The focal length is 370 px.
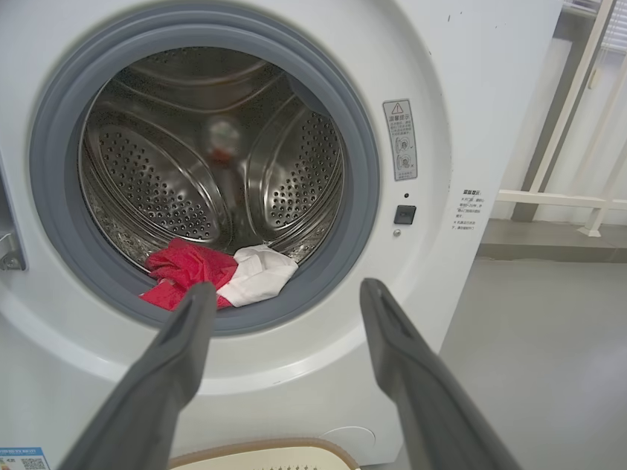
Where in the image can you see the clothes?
(216, 273)

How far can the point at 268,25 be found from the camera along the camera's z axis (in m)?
0.282

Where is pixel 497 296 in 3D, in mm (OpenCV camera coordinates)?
(558, 188, 1116)

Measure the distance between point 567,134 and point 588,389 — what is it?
40.21 inches

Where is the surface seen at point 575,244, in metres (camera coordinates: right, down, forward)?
(1.044, 0.038, 1.455)

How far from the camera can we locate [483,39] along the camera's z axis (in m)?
0.307

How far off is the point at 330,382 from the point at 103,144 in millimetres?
544

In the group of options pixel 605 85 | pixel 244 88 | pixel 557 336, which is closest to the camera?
pixel 244 88

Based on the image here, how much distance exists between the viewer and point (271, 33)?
28.0 cm

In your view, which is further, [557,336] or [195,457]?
[557,336]

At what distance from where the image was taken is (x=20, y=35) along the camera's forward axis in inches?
9.77

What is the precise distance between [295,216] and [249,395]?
0.369 meters

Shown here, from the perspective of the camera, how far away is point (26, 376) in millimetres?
365

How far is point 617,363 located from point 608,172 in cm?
95.9

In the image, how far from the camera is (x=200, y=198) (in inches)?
27.55

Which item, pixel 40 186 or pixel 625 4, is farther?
pixel 625 4

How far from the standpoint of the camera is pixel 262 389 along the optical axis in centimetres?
44.1

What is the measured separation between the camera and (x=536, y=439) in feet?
2.219
